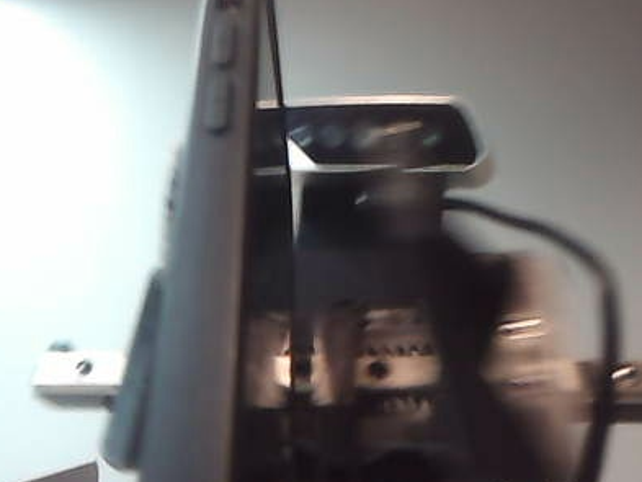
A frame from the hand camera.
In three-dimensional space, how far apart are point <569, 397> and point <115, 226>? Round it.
1.9 meters

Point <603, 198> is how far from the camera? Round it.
1.9 meters

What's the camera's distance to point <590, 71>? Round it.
2.0 meters

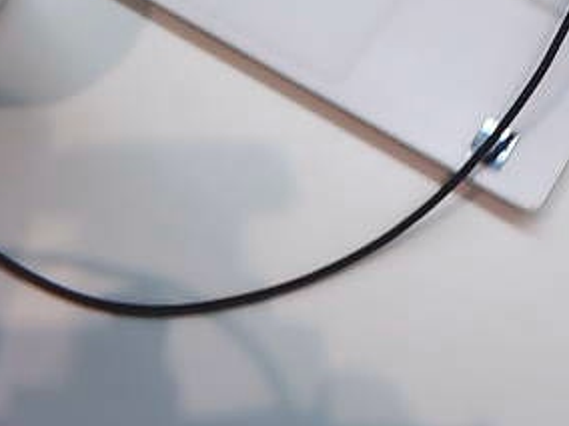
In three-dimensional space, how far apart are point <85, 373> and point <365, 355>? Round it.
0.1 meters

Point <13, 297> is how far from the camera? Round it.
0.4 meters

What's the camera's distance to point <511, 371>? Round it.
0.3 meters

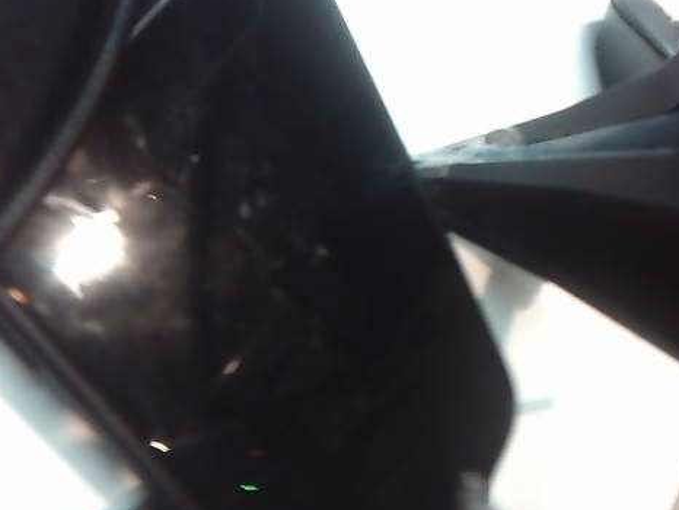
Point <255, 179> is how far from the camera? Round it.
0.1 meters

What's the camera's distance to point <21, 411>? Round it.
0.1 meters

